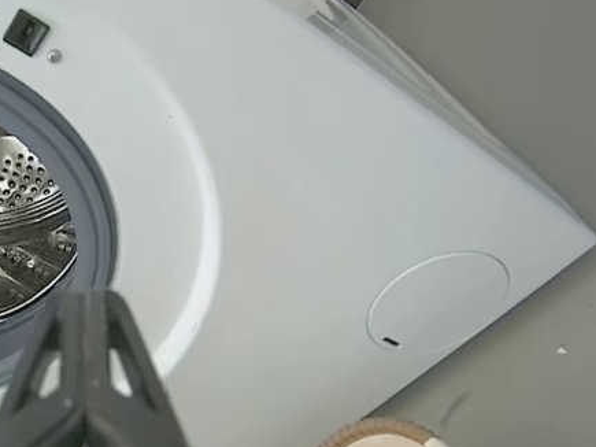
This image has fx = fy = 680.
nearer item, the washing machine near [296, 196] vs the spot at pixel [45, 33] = the spot at pixel [45, 33]
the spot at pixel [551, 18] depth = 80.8 cm
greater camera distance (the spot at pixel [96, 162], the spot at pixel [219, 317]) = the spot at pixel [219, 317]
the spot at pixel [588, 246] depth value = 62.0 cm
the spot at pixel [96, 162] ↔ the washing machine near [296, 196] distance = 14.2 cm
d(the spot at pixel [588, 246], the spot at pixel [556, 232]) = 3.8 cm
